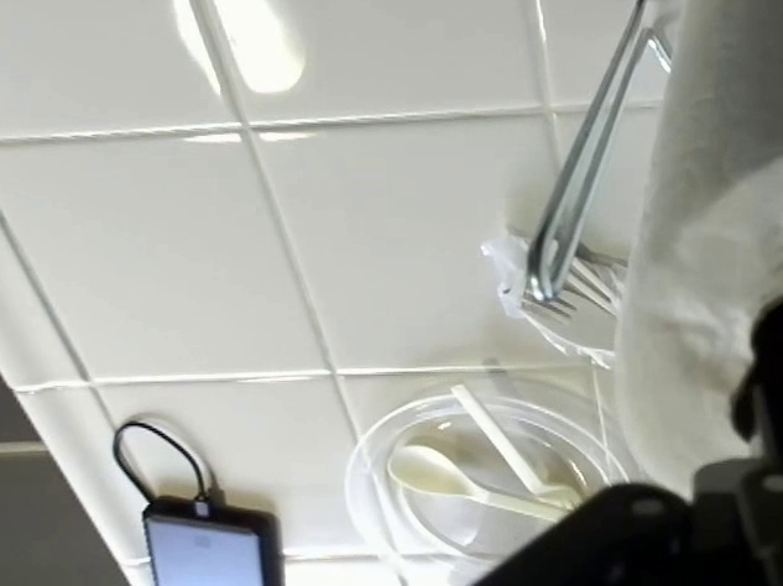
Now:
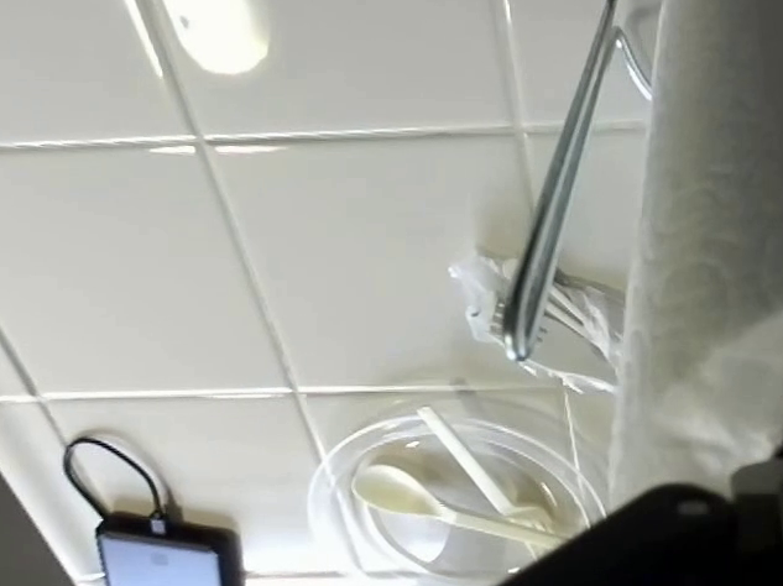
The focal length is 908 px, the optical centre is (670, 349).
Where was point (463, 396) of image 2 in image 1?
[495, 375]
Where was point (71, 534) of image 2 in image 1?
[119, 518]
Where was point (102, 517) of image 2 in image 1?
[148, 501]
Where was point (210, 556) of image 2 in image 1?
[251, 539]
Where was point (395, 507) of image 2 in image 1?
[428, 487]
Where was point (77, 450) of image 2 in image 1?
[126, 434]
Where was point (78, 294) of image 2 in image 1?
[129, 280]
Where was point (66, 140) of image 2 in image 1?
[119, 129]
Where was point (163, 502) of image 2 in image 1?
[207, 485]
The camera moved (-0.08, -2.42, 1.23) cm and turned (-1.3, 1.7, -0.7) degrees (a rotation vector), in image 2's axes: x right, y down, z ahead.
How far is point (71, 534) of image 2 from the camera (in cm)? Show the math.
Match in image 1: (119, 518)
Lens distortion: small
Corrected for the turn = (119, 518) rotated by (1.3, -1.7, 0.7) degrees = (82, 493)
Parallax in y = 493 − 534 = -41 px
Pixels from centre = 493 − 349 = 144 px
Depth = (focal length × move down − pixels from centre × move ahead) / parallax = (908 × (-2.42) − 144 × 1.23) / (-41) = (-2197.36 − 177.12) / (-41) = -2374.48 / (-41) = 57.9 cm
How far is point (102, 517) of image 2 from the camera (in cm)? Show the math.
Match in image 1: (148, 501)
Lens distortion: small
Corrected for the turn = (148, 501) rotated by (1.3, -1.7, 0.7) degrees = (112, 476)
Parallax in y = 476 − 517 = -41 px
Pixels from centre = 476 − 349 = 127 px
Depth = (focal length × move down − pixels from centre × move ahead) / parallax = (908 × (-2.42) − 127 × 1.23) / (-41) = (-2197.36 − 156.21) / (-41) = -2353.57 / (-41) = 57.4 cm
